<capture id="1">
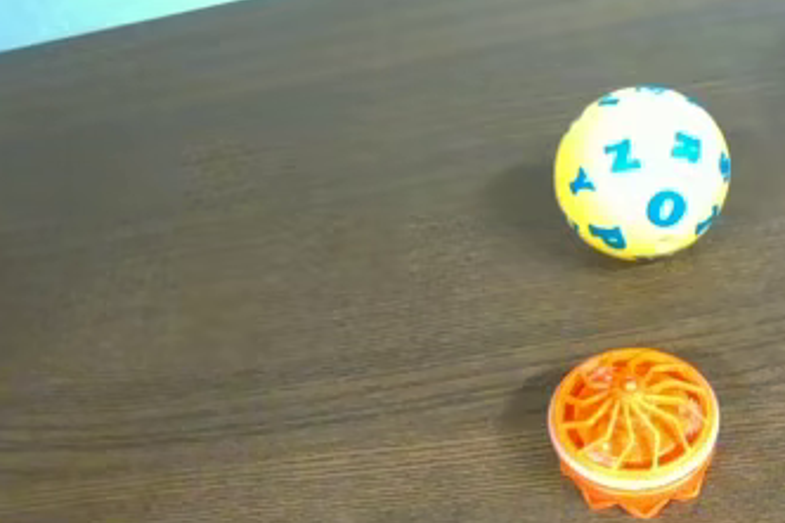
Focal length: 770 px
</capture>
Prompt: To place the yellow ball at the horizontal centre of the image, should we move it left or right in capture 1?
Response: left

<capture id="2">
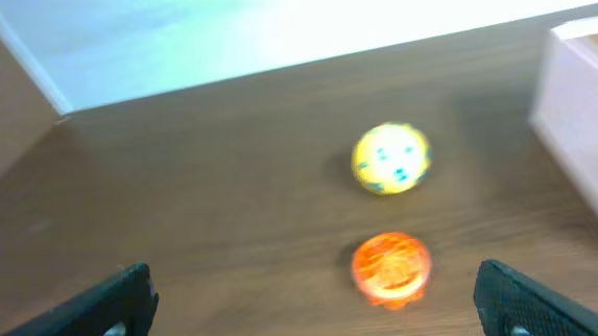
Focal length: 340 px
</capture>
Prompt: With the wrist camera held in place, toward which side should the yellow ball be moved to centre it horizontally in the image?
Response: left

